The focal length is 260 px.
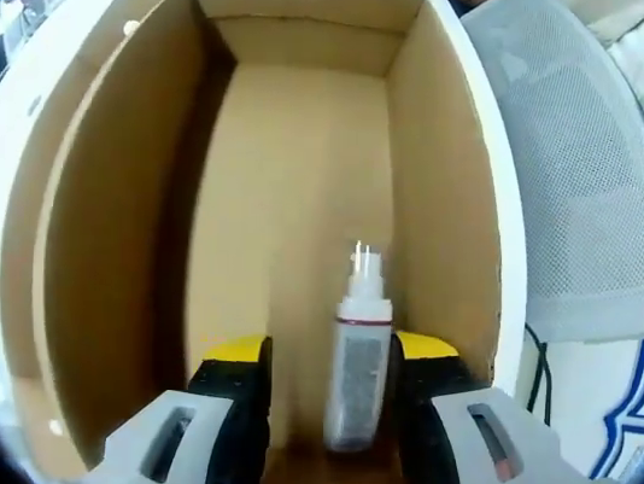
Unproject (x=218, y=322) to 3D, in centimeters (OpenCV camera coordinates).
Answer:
(-6.0, 4.7, 13.4)

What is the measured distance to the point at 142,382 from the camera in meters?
0.100

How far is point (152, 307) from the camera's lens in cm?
12.3

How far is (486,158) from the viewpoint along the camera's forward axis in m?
0.073

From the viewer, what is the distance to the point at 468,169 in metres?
0.084

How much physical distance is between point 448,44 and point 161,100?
156 mm

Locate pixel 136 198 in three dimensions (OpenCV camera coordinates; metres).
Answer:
(-0.096, -0.020, 0.105)

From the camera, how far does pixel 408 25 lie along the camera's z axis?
0.388ft

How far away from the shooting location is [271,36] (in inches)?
5.38

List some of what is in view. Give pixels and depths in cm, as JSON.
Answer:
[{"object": "small upright bottle", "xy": [358, 366], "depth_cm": 9.3}, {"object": "open shoe box", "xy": [299, 179], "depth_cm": 15.3}]

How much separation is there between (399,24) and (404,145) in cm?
8.9

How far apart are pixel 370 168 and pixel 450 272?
9.2cm

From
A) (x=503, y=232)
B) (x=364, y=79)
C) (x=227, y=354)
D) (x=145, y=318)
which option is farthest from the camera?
(x=364, y=79)

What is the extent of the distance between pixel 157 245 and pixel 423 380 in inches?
5.90

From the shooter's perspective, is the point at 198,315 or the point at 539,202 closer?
the point at 198,315

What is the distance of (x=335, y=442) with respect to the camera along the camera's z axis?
0.281 feet

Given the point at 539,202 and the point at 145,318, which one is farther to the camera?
the point at 539,202

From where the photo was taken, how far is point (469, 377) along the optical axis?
0.219ft
